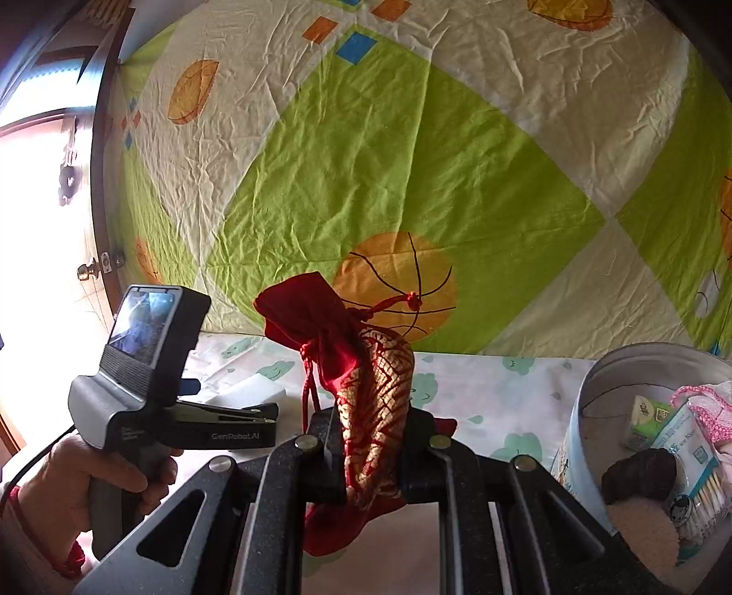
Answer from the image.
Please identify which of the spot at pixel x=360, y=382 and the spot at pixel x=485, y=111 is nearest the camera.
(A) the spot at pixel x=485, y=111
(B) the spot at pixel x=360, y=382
B
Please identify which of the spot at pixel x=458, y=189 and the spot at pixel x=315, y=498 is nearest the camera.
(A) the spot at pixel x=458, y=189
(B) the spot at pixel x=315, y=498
B
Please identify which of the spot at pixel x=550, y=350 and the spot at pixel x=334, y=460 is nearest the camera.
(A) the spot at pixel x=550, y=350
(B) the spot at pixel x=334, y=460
B
